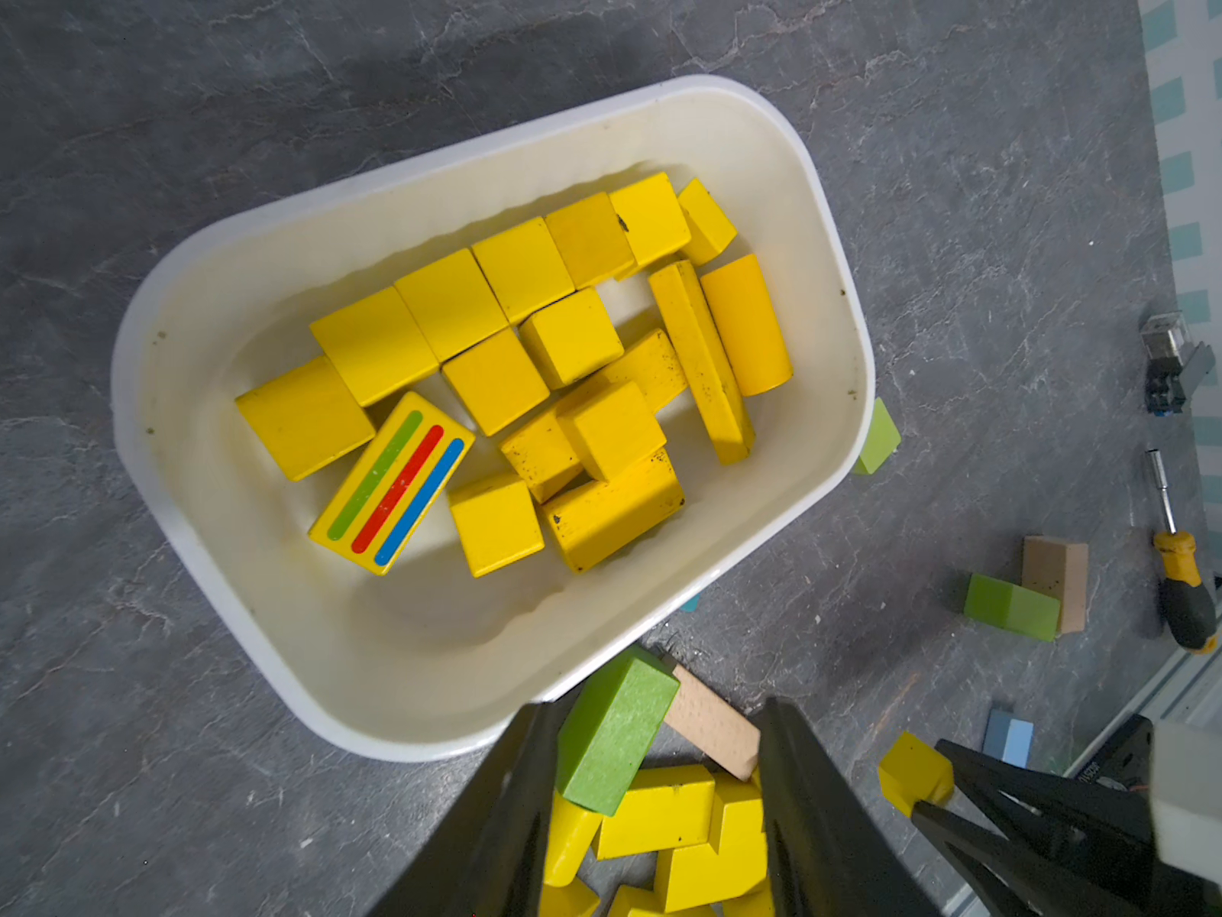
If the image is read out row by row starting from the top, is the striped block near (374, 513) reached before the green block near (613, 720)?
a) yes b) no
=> a) yes
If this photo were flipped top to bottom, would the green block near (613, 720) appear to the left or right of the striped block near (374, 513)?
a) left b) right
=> b) right
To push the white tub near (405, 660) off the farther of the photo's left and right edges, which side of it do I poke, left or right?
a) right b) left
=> b) left
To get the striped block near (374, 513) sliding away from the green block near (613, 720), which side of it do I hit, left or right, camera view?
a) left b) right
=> b) right
